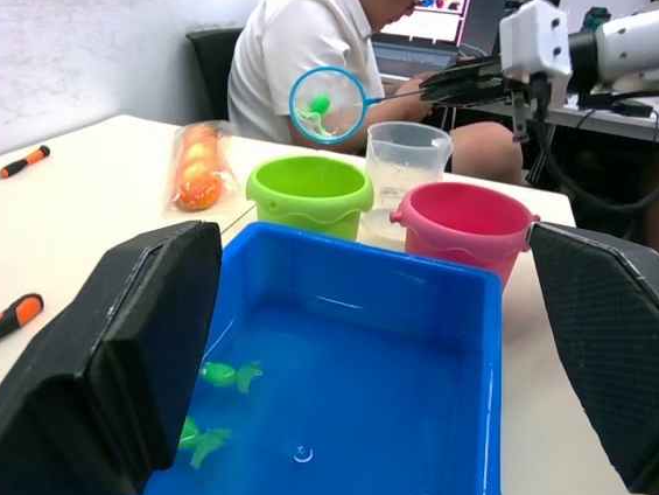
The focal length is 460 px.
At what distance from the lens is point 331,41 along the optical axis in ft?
2.832

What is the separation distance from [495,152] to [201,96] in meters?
0.623

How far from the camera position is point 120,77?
2.657ft

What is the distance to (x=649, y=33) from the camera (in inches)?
12.88

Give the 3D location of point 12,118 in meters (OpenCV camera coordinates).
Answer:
(-0.451, -0.183, 0.659)

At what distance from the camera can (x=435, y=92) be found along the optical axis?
0.416m

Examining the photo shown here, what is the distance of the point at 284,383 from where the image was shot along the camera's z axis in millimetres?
296

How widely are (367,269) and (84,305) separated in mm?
275

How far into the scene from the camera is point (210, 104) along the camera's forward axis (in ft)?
3.263

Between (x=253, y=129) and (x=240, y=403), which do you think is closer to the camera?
(x=240, y=403)

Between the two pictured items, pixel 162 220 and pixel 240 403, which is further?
pixel 162 220

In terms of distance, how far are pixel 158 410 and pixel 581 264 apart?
72 mm

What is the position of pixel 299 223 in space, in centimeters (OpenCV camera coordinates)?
(-2.4, -1.9, 36.6)

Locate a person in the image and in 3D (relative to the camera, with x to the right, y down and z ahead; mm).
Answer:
[322,35], at (-13, -396, 859)

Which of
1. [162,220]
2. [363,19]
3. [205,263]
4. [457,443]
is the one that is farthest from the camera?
[363,19]

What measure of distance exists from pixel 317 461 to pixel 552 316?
0.196 metres

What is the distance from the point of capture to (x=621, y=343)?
0.066 m

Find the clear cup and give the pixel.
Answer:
[406,160]

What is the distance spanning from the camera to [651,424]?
6.1 cm
